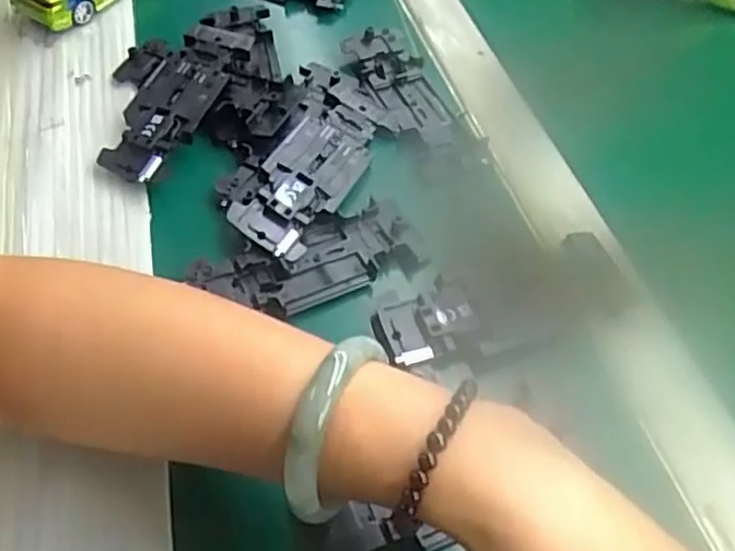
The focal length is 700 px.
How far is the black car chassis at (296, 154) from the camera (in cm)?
40.7
